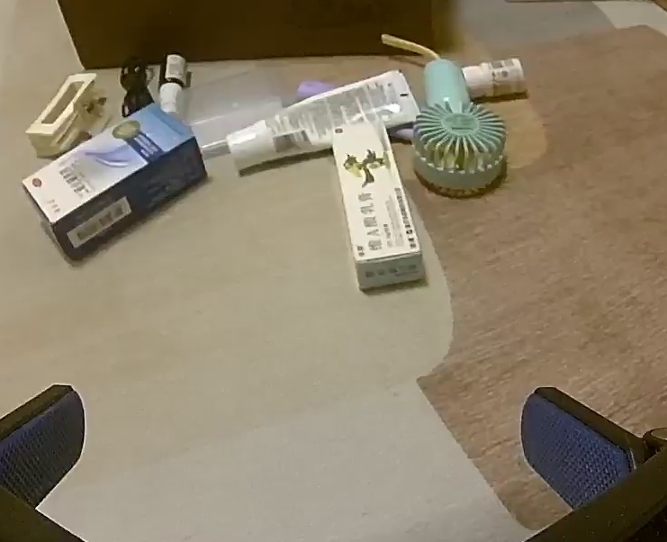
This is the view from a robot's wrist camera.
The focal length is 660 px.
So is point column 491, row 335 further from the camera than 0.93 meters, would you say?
no
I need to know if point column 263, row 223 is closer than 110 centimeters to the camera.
yes
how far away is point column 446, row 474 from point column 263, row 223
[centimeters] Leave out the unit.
21.2
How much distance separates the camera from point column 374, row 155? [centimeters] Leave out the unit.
44.3
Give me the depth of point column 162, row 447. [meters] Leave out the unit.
0.350
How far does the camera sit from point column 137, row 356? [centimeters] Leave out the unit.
39.1
